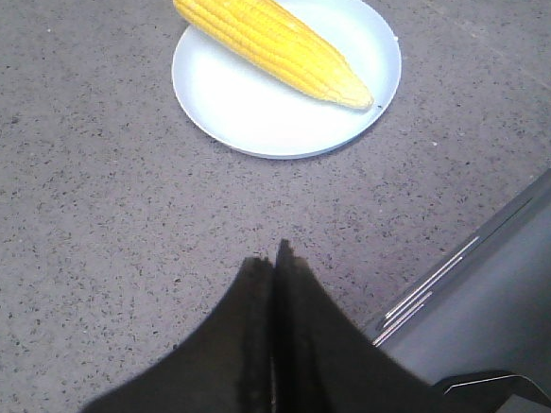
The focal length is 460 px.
Which has more distance from the camera: point x=378, y=404 or point x=135, y=326? Point x=135, y=326, it's more distant.
Tell me the distance between point x=15, y=188 and point x=218, y=398. Measure in inches. Straight line: 13.6 inches.
Range to point x=314, y=270 in inches? I'd estimate 12.1 inches.
Point x=158, y=229 is how far from point x=314, y=270 in inches? 4.5 inches or so.
Which object, point x=218, y=398 or point x=15, y=188, has more distance to the camera? Point x=15, y=188 is more distant.
In this picture, how far from the camera is point x=158, y=229 in inches? 12.9 inches.
